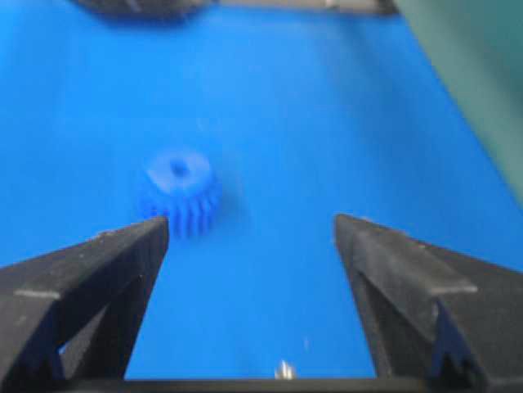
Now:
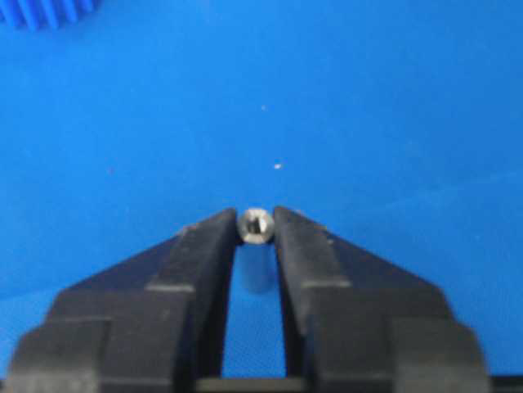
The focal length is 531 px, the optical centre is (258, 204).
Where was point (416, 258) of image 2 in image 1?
out of view
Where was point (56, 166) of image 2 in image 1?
[206, 322]
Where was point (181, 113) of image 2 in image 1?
[285, 303]
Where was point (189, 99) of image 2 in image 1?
[292, 295]
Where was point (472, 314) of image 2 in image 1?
out of view
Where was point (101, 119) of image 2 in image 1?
[237, 297]
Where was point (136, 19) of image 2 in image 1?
[266, 236]
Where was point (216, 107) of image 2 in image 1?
[308, 303]
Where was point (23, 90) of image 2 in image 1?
[193, 270]
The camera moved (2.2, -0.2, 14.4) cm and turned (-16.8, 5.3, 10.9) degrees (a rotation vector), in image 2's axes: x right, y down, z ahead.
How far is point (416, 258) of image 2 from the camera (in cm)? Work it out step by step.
In image 1: out of view, so can't triangulate
Estimated depth ≈ 20.8 cm
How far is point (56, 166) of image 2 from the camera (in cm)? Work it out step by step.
In image 1: (206, 322)
Lens distortion: small
Corrected for the turn = (206, 322) rotated by (16.8, -5.3, -10.9) degrees = (166, 178)
Shift in x = 166 - 56 = 110 px
Pixels from centre = 166 - 258 = -92 px
Depth = (focal length · move right - pixels from centre · move ahead) / shift = (531 · 2.2 - (-92) · 14.4) / 110 = (1168.2 - (-1324.8)) / 110 = 2493 / 110 = 22.7 cm
